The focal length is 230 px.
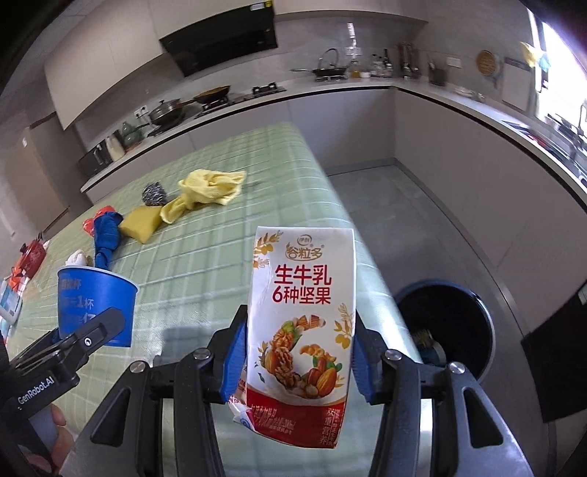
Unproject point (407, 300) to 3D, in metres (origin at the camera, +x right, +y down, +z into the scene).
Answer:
(0.211, 0.089, 0.381)

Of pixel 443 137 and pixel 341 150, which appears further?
pixel 341 150

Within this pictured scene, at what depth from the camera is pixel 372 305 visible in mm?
170

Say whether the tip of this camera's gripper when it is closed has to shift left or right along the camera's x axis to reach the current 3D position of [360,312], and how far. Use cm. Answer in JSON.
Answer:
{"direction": "right", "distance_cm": 5.0}

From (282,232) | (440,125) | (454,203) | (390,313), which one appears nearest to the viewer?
(282,232)

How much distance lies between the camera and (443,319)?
1.341 ft

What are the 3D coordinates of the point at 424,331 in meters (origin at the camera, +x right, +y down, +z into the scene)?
(0.302, 0.184, 0.443)

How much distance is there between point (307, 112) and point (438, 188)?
108.5 cm

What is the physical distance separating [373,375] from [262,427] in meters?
0.06

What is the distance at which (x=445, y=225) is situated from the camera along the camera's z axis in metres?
1.27

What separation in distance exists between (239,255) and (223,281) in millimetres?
34

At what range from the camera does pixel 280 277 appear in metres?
0.10

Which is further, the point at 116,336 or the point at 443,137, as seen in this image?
the point at 443,137

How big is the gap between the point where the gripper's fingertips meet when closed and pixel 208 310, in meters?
0.11

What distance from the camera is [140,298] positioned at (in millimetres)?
223

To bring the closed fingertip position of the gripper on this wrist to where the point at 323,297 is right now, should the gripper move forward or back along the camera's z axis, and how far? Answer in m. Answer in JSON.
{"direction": "back", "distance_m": 0.031}

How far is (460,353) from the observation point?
0.35m

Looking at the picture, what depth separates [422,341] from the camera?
43.0 centimetres

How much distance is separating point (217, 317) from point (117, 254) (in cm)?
26.8

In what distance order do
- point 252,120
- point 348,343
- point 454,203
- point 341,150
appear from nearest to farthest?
point 348,343
point 454,203
point 252,120
point 341,150

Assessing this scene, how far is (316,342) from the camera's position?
0.300ft

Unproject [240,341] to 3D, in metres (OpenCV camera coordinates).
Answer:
(-0.024, 0.038, 0.090)

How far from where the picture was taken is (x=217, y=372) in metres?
0.07

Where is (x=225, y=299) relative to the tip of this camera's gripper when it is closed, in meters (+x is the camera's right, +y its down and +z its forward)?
(-0.067, 0.007, 0.073)

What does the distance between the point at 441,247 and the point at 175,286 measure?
1.40m

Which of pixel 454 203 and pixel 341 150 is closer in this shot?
pixel 454 203

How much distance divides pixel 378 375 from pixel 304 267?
0.06 m
